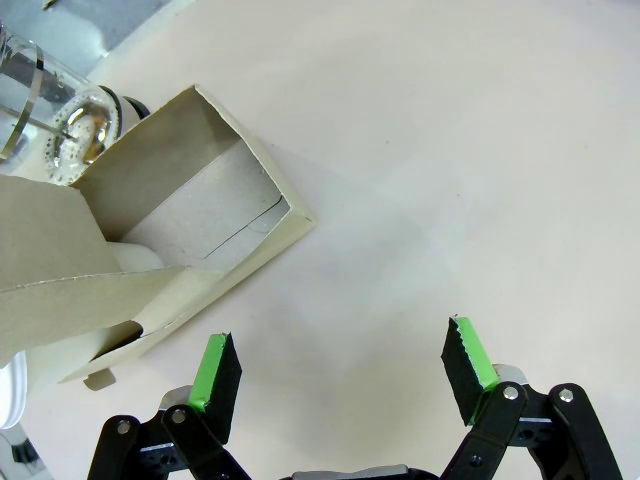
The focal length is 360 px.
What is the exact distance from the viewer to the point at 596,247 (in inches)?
8.43

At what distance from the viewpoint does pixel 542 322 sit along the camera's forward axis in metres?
0.218

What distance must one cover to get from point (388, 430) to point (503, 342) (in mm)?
100

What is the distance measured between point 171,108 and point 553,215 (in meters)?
0.254

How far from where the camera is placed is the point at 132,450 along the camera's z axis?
0.250 feet

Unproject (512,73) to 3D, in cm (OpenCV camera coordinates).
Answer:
(14.8, -13.2, 22.9)

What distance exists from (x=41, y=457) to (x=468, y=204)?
494 mm

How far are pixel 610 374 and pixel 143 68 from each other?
1.537 ft

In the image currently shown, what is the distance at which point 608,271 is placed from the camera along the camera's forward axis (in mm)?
211

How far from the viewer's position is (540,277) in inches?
8.66

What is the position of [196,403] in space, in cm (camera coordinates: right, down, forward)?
(-3.5, 4.5, 9.3)

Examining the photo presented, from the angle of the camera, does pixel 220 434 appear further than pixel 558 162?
No

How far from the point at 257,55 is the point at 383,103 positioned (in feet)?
0.351

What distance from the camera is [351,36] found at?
0.247 metres

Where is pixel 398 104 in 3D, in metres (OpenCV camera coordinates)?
(0.056, -0.100, 0.240)

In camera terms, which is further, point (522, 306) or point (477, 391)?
point (522, 306)

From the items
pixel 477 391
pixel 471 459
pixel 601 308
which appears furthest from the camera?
pixel 601 308

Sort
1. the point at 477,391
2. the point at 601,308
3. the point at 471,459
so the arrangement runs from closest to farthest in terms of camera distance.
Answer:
the point at 471,459 < the point at 477,391 < the point at 601,308

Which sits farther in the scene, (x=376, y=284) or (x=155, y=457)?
(x=376, y=284)

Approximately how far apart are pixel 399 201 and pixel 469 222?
5.0 cm

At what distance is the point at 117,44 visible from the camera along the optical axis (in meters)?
0.279

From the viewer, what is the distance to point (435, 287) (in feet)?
0.754

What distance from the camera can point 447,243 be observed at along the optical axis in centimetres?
23.0
